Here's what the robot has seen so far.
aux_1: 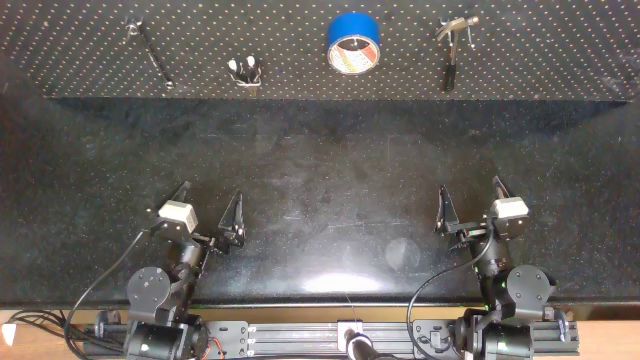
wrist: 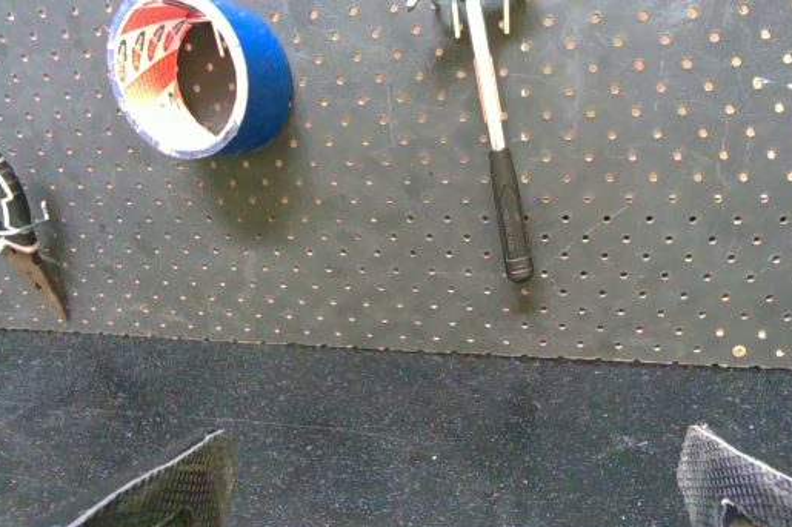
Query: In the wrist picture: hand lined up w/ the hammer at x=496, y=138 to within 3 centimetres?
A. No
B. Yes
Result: B
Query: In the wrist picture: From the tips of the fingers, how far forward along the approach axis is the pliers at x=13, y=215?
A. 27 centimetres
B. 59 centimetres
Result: A
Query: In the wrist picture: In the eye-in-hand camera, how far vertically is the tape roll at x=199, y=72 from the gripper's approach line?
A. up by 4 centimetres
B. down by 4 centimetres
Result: A
